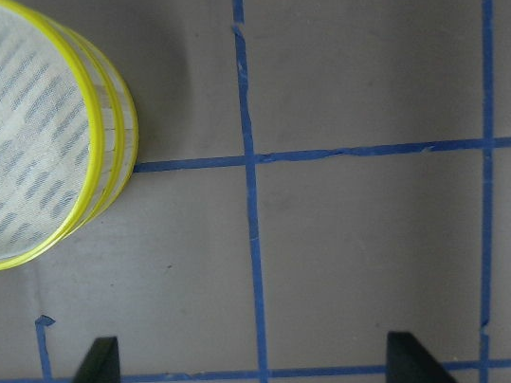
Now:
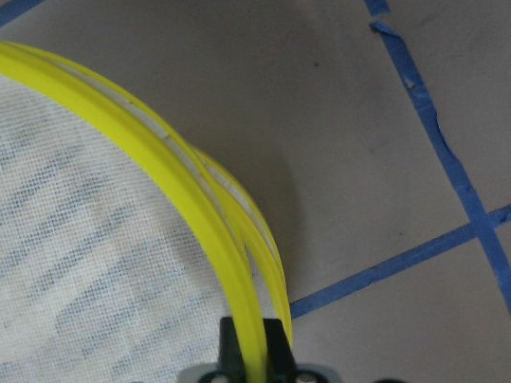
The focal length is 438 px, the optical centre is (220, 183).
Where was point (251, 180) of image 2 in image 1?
[138, 84]
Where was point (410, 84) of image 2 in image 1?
[240, 68]
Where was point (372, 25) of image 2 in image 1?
[232, 27]
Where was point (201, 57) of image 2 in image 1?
[137, 4]
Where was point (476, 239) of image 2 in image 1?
[244, 166]
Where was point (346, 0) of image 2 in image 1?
[224, 8]
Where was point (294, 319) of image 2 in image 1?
[132, 172]
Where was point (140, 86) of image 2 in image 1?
[98, 5]
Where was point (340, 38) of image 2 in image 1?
[214, 27]
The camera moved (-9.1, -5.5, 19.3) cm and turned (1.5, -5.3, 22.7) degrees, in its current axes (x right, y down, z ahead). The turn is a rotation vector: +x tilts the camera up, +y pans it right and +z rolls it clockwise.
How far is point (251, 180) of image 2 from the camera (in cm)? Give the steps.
Same point in image 1: (138, 84)
Lens distortion: small
With the camera's turn undone = (138, 84) rotated by (-1.5, 5.3, -22.7) degrees = (150, 128)
Disparity in x = 150 - 251 = -101 px
Pixels from centre = 150 - 220 = -70 px
Depth = (focal length * move right - pixels from centre * move ahead) / disparity = (438 * (-9.1) - (-70) * 19.3) / (-101) = (-3985.8 - (-1351)) / (-101) = -2634.8 / (-101) = 26.1 cm
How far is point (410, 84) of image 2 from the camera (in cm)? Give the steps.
Same point in image 1: (240, 68)
Lens distortion: small
With the camera's turn undone = (240, 68) rotated by (-1.5, 5.3, -22.7) degrees = (236, 73)
Disparity in x = 236 - 410 = -174 px
Pixels from centre = 236 - 220 = 16 px
Depth = (focal length * move right - pixels from centre * move ahead) / disparity = (438 * (-9.1) - 16 * 19.3) / (-174) = (-3985.8 - 308.8) / (-174) = -4294.6 / (-174) = 24.7 cm
